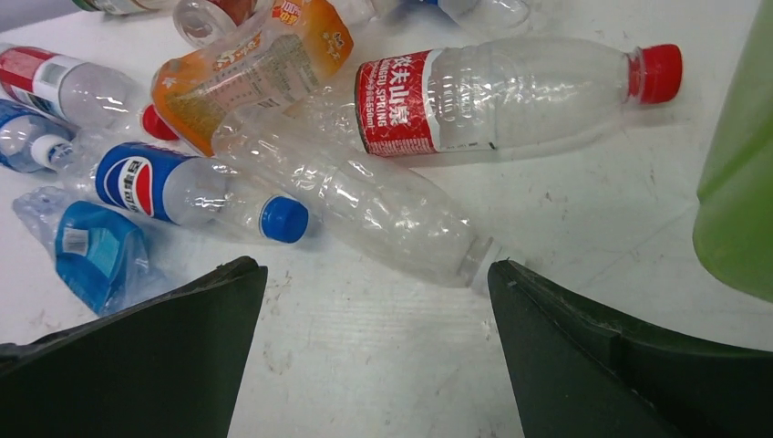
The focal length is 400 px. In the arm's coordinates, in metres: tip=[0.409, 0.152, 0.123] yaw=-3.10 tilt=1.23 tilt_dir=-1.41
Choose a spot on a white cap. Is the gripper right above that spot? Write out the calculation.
White cap: at (46, 141)
Going straight down, the gripper lands at: (435, 304)
Gap right in the picture ≈ -0.352 m
Gap up in the picture ≈ 0.158 m
Picture right, in the arm's axes = (cos(yaw), sin(yaw)) = (cos(-3.10), sin(-3.10)) = (-0.999, -0.042)
Picture up, in the arm's axes = (-sin(yaw), cos(yaw)) = (0.042, -0.999)
Move = gap right · picture right + gap up · picture up = -0.352 · (-0.999, -0.042) + 0.158 · (0.042, -0.999) = (0.358, -0.143) m
New position = tip + move = (0.409, 0.152) + (0.358, -0.143) = (0.767, 0.009) m
Distance to move = √(0.358² + (-0.143)²) = 0.386 m
Lined up (within 0.02 m)? 0.386 ≥ 0.02, so no
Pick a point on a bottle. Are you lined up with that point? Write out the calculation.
Bottle: at (519, 91)
Going straight down, the gripper lands at: (435, 304)
Gap right in the picture ≈ 0.064 m
Gap up in the picture ≈ 0.119 m
Picture right, in the arm's axes = (cos(yaw), sin(yaw)) = (cos(-3.10), sin(-3.10)) = (-0.999, -0.042)
Picture up, in the arm's axes = (-sin(yaw), cos(yaw)) = (0.042, -0.999)
Move = gap right · picture right + gap up · picture up = 0.064 · (-0.999, -0.042) + 0.119 · (0.042, -0.999) = (-0.059, -0.122) m
New position = tip + move = (0.409, 0.152) + (-0.059, -0.122) = (0.350, 0.030) m
Distance to move = √((-0.059)² + (-0.122)²) = 0.136 m
Lined up (within 0.02 m)? 0.136 ≥ 0.02, so no
